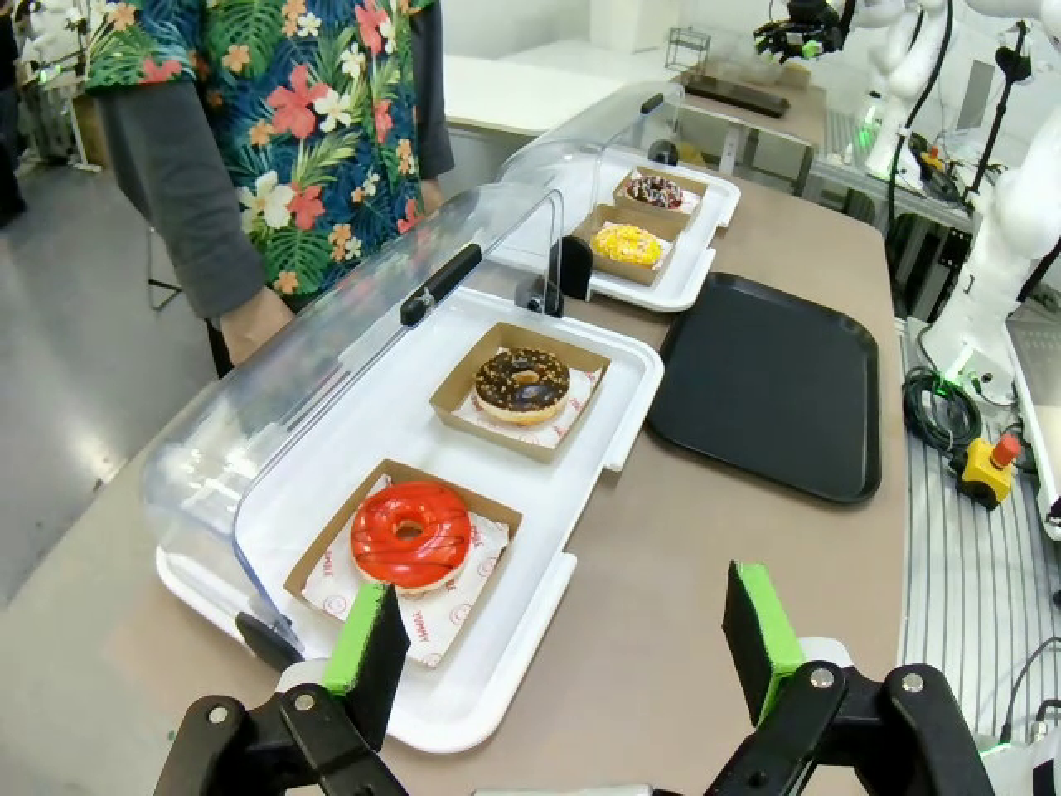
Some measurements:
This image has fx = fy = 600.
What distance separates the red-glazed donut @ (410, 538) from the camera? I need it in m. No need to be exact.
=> ~0.45 m
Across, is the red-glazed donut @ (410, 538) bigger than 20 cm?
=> no
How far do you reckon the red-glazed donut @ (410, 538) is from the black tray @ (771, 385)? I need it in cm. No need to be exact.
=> ~44 cm
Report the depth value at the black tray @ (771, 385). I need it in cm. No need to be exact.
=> ~65 cm
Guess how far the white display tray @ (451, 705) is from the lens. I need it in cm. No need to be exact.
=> ~38 cm
